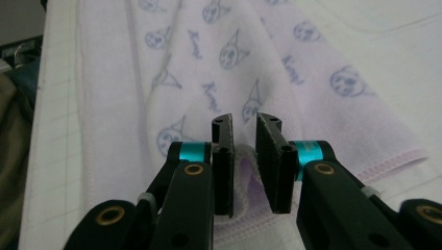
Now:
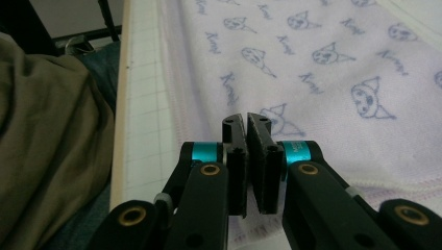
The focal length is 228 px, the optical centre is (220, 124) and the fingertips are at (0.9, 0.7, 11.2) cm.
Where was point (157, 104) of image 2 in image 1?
[68, 128]
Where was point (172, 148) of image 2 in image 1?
[80, 177]
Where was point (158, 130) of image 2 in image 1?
[66, 157]
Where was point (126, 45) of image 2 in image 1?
[39, 62]
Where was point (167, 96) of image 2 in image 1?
[78, 118]
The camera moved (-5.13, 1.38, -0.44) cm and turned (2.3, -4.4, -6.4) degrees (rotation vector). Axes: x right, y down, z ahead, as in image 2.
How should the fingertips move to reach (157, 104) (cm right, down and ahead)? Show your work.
Same point in image 1: (68, 128)
Lens distortion: small
Corrected for the turn = (68, 128) rotated by (-2.3, 4.4, 6.4) degrees = (92, 122)
Shift in x = 92 - 157 = -65 px
Pixels from centre = 92 - 220 = -128 px
Depth = (focal length × move right - pixels from centre × move ahead) / shift = (228 × (-5.13) - (-128) × (-0.44)) / (-65) = (-1169.64 - 56.32) / (-65) = -1225.96 / (-65) = 18.9 cm
Right of the camera = (x - centre x) × depth / focal length = (157 - 220) × 18.9 / 228 = -5.2 cm
Down from the camera = (y - centre y) × depth / focal length = (104 - 124) × 18.9 / 228 = -1.7 cm
From the fingertips = (right, down, depth) - fingertips = (-5.2, -1.7, 18.9) - (0.9, 0.7, 11.2) = (-6.1, -2.4, 7.7) cm
Between the fingers? no
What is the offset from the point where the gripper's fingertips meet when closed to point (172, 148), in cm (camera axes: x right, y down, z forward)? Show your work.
Same point in image 1: (80, 177)
Lens distortion: small
Corrected for the turn = (80, 177) rotated by (-2.3, 4.4, 6.4) degrees = (97, 170)
Shift in x = 97 - 172 = -75 px
Pixels from centre = 97 - 220 = -123 px
Depth = (focal length × move right - pixels from centre × move ahead) / shift = (228 × (-5.13) - (-123) × (-0.44)) / (-75) = (-1169.64 - 54.12) / (-75) = -1223.76 / (-75) = 16.3 cm
Right of the camera = (x - centre x) × depth / focal length = (172 - 220) × 16.3 / 228 = -3.4 cm
Down from the camera = (y - centre y) × depth / focal length = (148 - 124) × 16.3 / 228 = 1.7 cm
From the fingertips = (right, down, depth) - fingertips = (-3.4, 1.7, 16.3) - (0.9, 0.7, 11.2) = (-4.3, 1.0, 5.1) cm
Between the fingers? no
